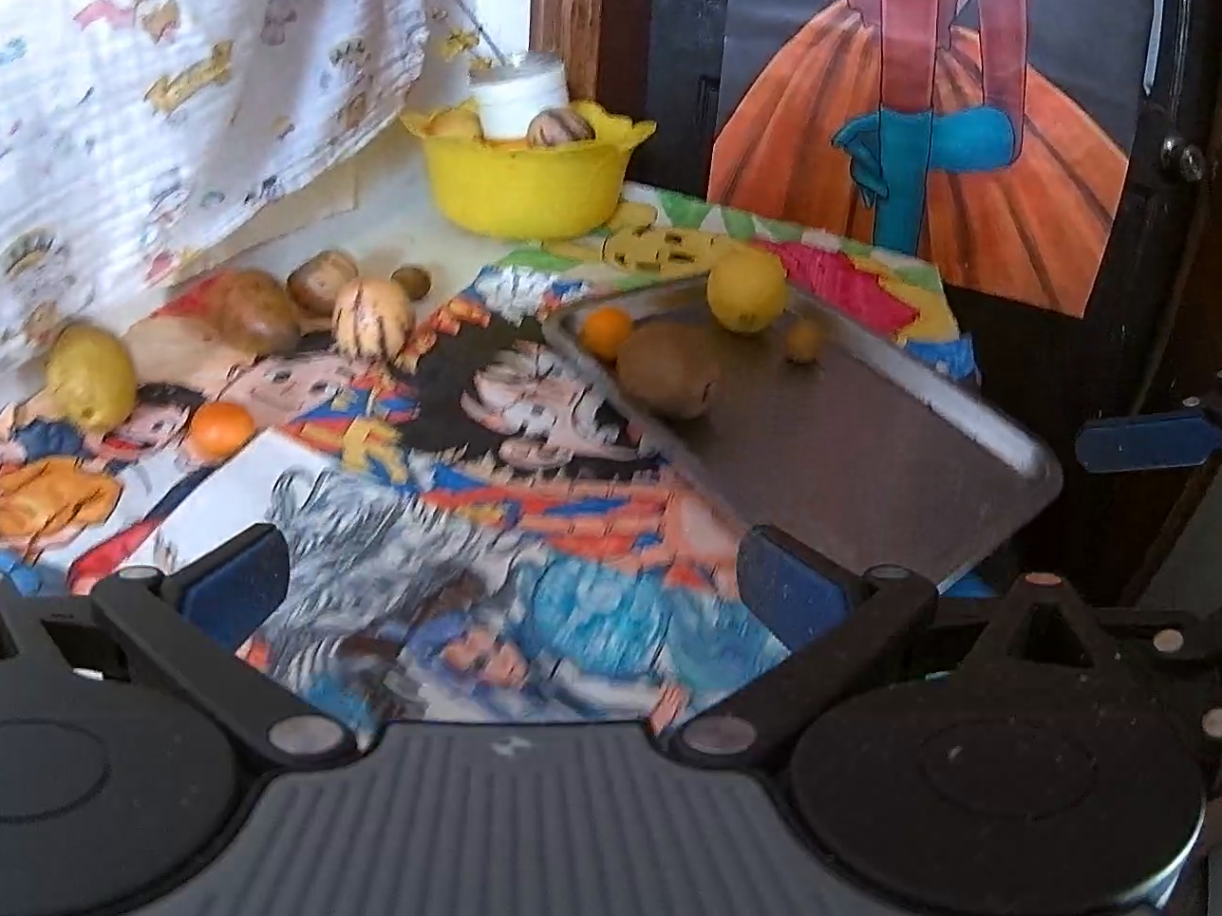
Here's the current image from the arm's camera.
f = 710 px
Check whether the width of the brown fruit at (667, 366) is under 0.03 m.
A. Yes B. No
B
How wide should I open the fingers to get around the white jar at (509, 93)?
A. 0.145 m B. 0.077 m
B
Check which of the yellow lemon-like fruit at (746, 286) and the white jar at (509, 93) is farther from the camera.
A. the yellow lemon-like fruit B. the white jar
B
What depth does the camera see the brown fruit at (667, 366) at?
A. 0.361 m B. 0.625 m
A
